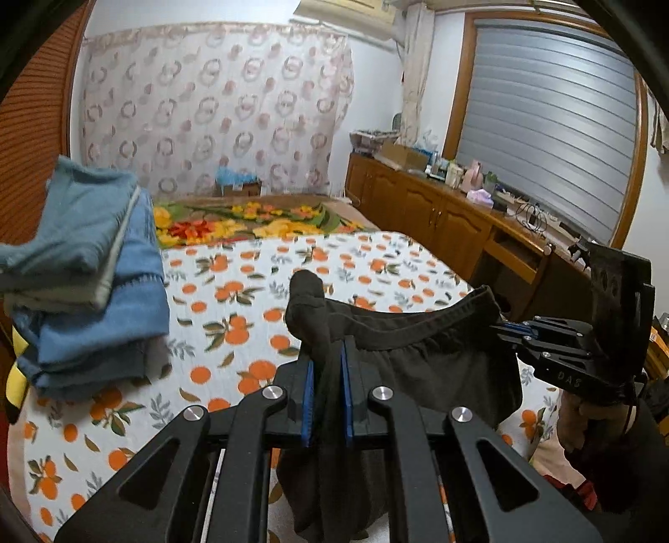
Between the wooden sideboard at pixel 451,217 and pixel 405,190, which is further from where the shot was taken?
Pixel 405,190
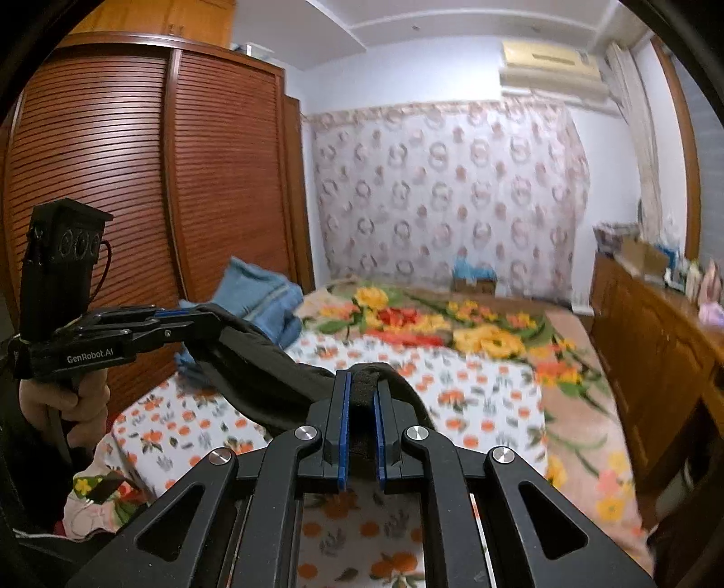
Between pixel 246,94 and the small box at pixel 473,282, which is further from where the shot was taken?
The small box at pixel 473,282
